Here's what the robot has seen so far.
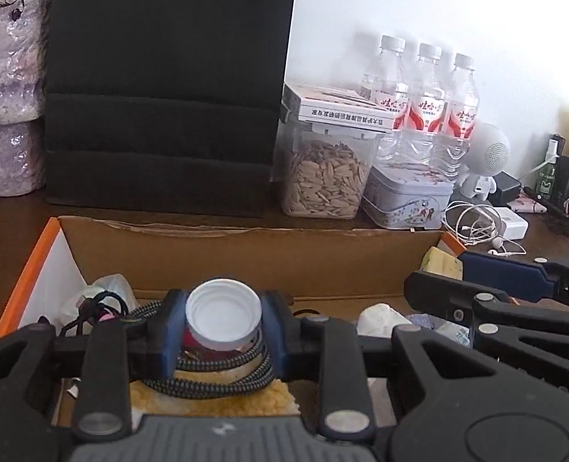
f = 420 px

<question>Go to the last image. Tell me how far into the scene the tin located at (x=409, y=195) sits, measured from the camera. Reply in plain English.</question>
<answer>Approximately 49.6 centimeters.</answer>
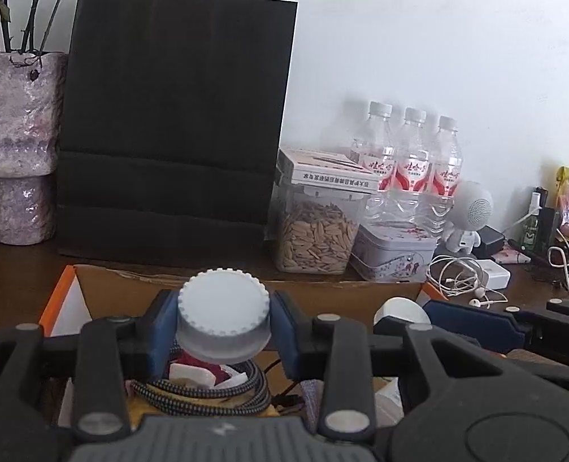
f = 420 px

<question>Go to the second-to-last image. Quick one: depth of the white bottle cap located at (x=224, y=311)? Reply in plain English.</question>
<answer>Maybe 14.5 centimeters.</answer>
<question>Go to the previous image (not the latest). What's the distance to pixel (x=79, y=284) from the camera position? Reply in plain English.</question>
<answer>It's 29.3 centimeters away.</answer>
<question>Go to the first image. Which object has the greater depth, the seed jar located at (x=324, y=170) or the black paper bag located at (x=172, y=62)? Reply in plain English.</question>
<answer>That's the seed jar.</answer>
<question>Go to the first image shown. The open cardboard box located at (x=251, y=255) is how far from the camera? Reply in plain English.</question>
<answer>Its depth is about 32.3 centimeters.</answer>
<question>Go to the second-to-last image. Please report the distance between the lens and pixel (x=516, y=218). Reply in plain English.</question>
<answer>It's roughly 55.0 centimeters from the lens.</answer>
